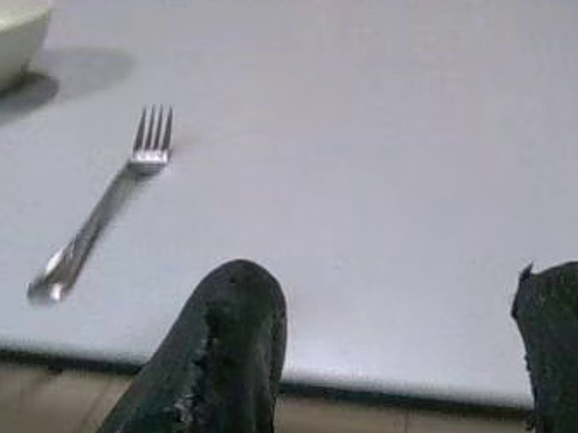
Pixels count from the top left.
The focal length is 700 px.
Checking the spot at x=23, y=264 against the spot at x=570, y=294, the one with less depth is the spot at x=570, y=294.
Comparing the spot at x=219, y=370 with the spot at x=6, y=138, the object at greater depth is the spot at x=6, y=138.
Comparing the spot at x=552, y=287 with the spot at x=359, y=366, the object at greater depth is the spot at x=359, y=366.
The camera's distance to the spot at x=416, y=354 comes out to 26 cm.
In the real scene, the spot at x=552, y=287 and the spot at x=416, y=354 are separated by 18 cm, point to point.
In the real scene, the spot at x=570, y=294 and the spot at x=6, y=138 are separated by 45 cm, point to point.
